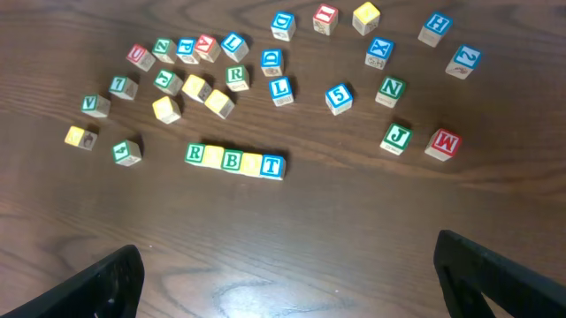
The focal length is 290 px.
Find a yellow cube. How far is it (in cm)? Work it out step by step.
Pixel: (213, 155)
Edges: (210, 167), (215, 145)
Span in pixels = sqrt((215 - 210)^2 + (167 - 145)^2) = 23 px
Physical span: about 3.3 cm
Distance = focal length * physical span / span in pixels = 290 * 3.3 / 23 = 41.6 cm
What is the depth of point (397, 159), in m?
0.410
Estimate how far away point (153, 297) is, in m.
0.432
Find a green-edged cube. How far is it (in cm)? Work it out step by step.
Pixel: (398, 136)
Edges: (390, 151), (402, 127)
Span in pixels = sqrt((402 - 390)^2 + (151 - 127)^2) = 27 px
Physical span: about 3.5 cm
Distance = focal length * physical span / span in pixels = 290 * 3.5 / 27 = 37.6 cm
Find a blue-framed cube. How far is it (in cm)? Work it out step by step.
Pixel: (339, 96)
Edges: (327, 105), (350, 93)
Span in pixels = sqrt((350 - 327)^2 + (105 - 93)^2) = 26 px
Physical span: about 3.6 cm
Distance = focal length * physical span / span in pixels = 290 * 3.6 / 26 = 40.2 cm
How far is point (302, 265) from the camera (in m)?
0.402
